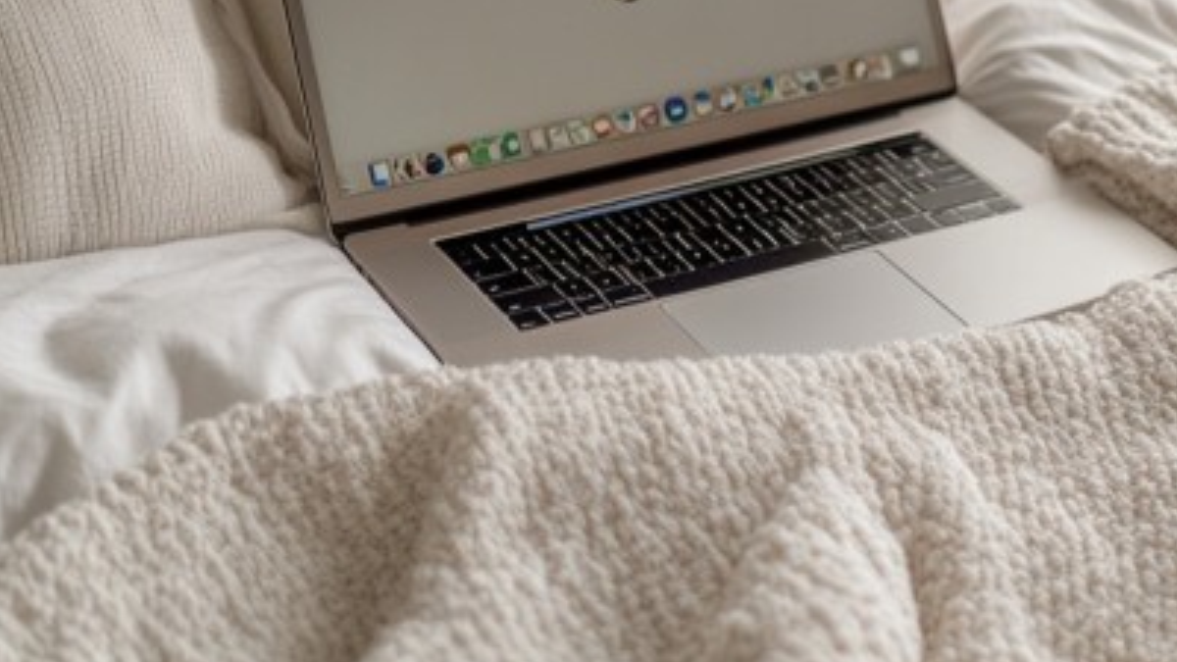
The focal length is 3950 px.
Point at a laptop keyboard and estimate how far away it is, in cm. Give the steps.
Pixel: (722, 228)
Edges: (475, 280), (987, 180)
Apparent span = √((987 − 475)² + (280 − 180)²) = 522 px
Real span ≈ 26.7 cm
Depth = focal length × real span / apparent span = 3950 × 26.7 / 522 = 202.0 cm
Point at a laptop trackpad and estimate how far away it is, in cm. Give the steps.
Pixel: (810, 310)
Edges: (669, 316), (957, 319)
Apparent span = √((957 − 669)² + (319 − 316)²) = 288 px
Real span ≈ 14.2 cm
Depth = focal length × real span / apparent span = 3950 × 14.2 / 288 = 194.8 cm
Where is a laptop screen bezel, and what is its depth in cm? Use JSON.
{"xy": [601, 151], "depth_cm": 205.5}
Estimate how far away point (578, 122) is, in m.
2.053
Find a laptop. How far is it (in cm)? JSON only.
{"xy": [654, 77], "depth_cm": 207.4}
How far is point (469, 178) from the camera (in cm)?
202.2
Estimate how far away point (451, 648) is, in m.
1.647
